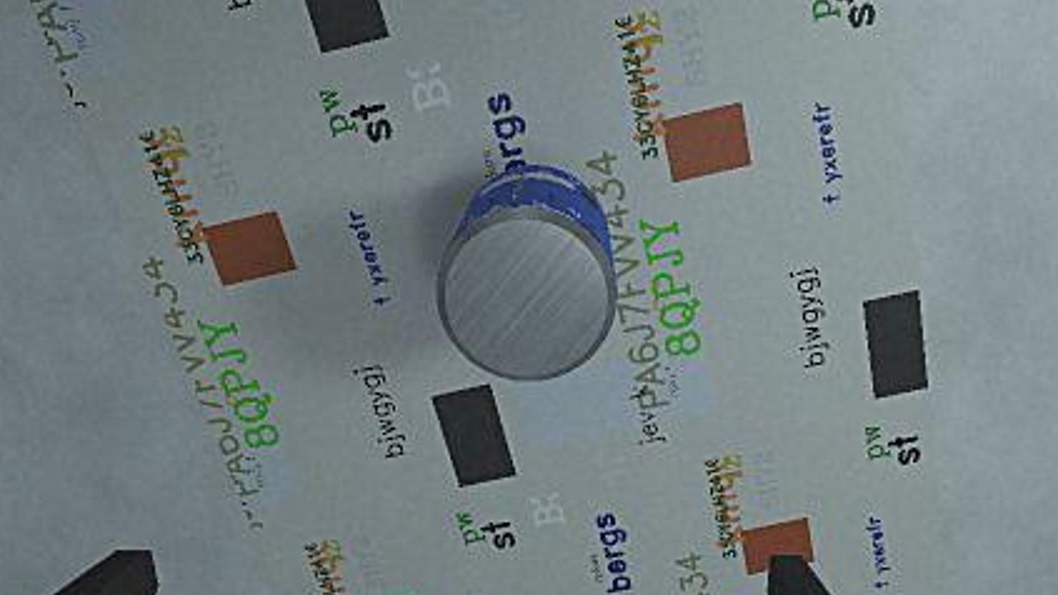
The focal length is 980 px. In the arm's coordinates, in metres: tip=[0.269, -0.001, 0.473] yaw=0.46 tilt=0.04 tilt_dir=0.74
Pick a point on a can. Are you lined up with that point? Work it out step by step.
Can: at (529, 276)
Where the gripper would land: (541, 160)
Error right in the image ≈ -0.002 m
Error up in the image ≈ -0.028 m
Image right, in the arm's axes = (cos(yaw), sin(yaw)) = (cos(0.46), sin(0.46)) = (0.896, 0.444)
Image up, in the arm's axes = (-sin(yaw), cos(yaw)) = (-0.444, 0.896)
Move = error right × image right + error up × image up = -0.002 × (0.896, 0.444) + (-0.028) × (-0.444, 0.896) = (0.011, -0.026) m
New position = tip + move = (0.269, -0.001) + (0.011, -0.026) = (0.280, -0.027) m
Distance to move = √(0.011² + (-0.026)²) = 0.028 m
Lined up (within 0.02 m)? 0.028 ≥ 0.02, so no
